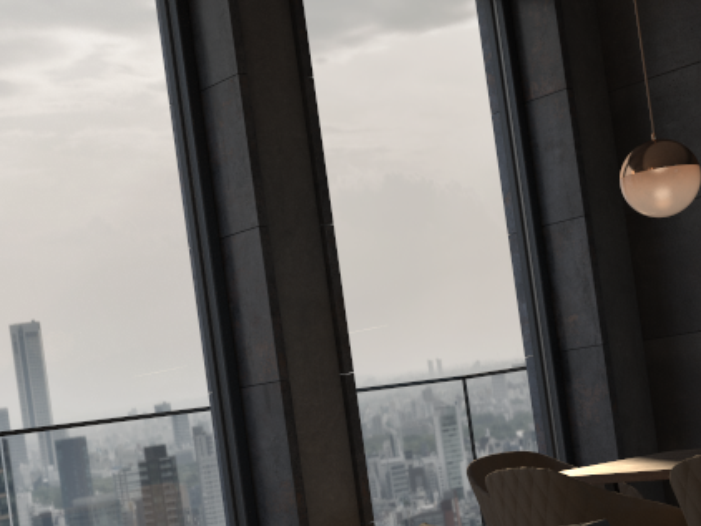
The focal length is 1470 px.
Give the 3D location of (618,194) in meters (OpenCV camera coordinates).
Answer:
(1.27, -0.31, 7.18)

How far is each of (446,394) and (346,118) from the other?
4.25ft

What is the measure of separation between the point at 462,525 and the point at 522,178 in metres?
1.70

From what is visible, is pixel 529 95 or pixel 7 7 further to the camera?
pixel 529 95

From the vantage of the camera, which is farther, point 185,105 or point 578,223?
point 578,223

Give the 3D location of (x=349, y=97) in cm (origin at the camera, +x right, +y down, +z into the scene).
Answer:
(-1, -72, 652)

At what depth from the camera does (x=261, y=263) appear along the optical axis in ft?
18.6

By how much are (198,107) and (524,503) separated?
2.54 m

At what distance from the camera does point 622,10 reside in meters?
7.18

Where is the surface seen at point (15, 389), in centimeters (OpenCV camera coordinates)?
(-121, 45, 519)

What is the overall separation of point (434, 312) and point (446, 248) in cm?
32

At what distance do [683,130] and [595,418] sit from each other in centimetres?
138

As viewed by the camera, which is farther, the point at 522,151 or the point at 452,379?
the point at 522,151

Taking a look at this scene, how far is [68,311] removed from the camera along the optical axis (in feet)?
17.7

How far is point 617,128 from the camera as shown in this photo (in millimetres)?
7217

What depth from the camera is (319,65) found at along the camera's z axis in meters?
6.43

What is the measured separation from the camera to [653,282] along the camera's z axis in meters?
7.08

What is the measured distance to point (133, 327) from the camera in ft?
18.3

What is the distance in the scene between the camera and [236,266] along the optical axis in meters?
5.79

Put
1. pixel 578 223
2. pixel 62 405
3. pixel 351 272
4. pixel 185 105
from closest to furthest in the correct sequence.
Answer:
pixel 62 405 < pixel 185 105 < pixel 351 272 < pixel 578 223

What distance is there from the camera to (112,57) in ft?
18.8

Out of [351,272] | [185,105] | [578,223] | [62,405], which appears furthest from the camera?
[578,223]

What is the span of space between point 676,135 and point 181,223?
2477 millimetres
